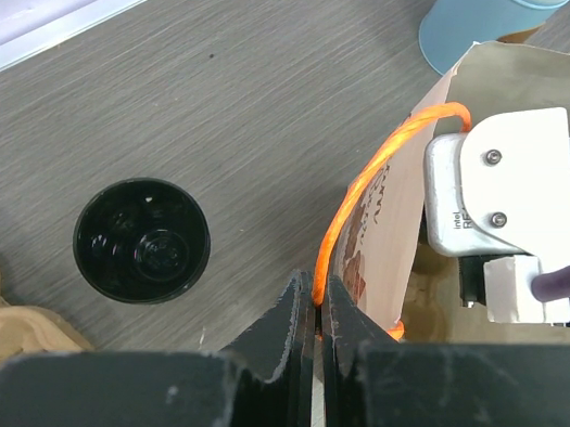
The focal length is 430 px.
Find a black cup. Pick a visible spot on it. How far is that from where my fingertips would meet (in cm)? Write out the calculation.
Where the fingertips would meet: pixel (315, 281), depth ≈ 14.9 cm
Black cup: pixel (142, 242), depth ≈ 37.6 cm
Forward = object depth - fingertip depth = 37.6 - 14.9 = 22.7 cm
Right of the fingertips ≈ -15.8 cm
Down from the fingertips ≈ -0.6 cm
Total distance = √(forward² + right² + down²) = √(22.7² + (-15.8)² + (-0.6)²) = 27.7 cm
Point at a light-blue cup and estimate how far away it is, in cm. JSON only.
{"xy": [488, 3], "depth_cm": 40.6}
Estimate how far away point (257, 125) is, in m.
0.456
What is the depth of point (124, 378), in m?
0.033
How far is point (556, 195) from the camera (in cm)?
13.0
